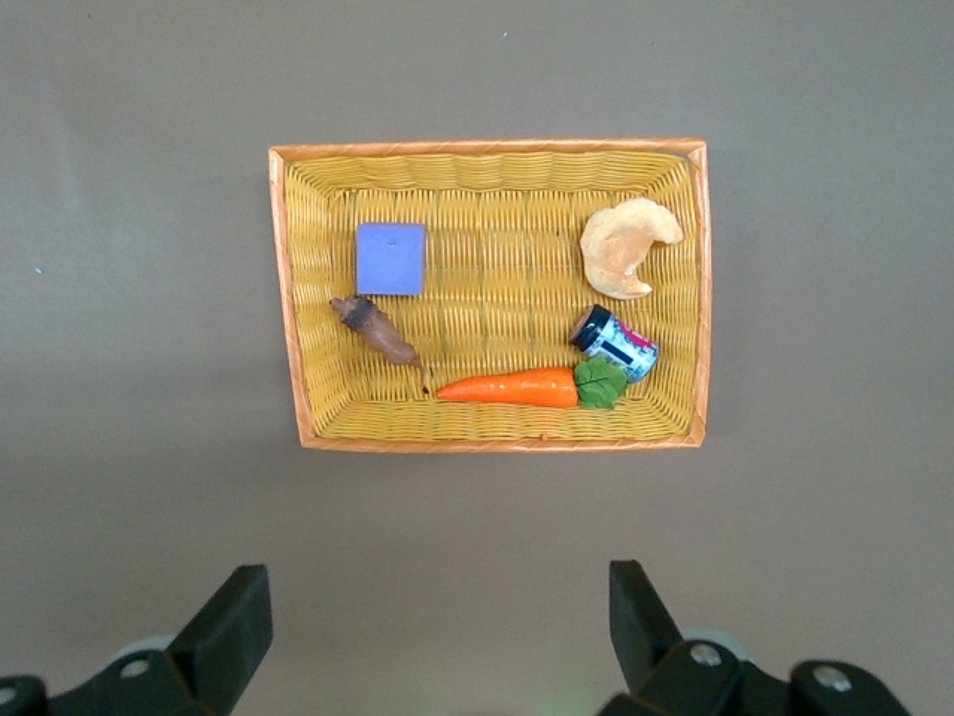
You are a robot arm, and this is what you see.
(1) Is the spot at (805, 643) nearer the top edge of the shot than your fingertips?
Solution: no
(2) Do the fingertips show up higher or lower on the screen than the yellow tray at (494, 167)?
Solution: lower
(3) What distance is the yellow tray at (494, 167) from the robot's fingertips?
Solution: 44 cm
